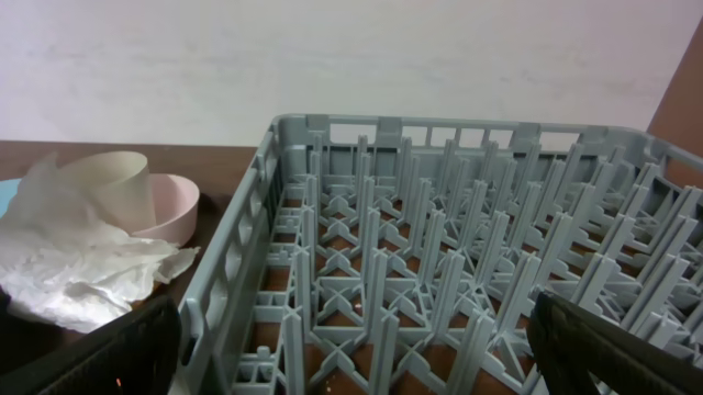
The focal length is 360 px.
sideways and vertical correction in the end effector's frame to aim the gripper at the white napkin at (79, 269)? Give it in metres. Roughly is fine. Move 0.21 metres to the left and 0.10 metres down.
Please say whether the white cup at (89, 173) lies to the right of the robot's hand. No
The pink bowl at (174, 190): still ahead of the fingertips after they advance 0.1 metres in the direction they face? Yes
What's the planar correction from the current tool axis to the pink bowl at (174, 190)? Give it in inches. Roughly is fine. The in-plane displacement from the gripper axis to the pink bowl at (174, 190) amounts to 8 inches to the left and 3 inches down.
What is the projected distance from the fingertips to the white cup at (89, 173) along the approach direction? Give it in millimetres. Something like 245 millimetres.
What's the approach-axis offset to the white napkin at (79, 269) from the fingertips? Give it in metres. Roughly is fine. Estimated 0.16 metres.
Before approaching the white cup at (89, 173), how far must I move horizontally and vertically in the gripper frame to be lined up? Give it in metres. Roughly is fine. Aligning the claw with the white cup at (89, 173) in gripper coordinates takes 0.25 metres to the left and 0.05 metres down.
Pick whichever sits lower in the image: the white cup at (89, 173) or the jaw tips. In the image, the jaw tips appear lower than the white cup at (89, 173).
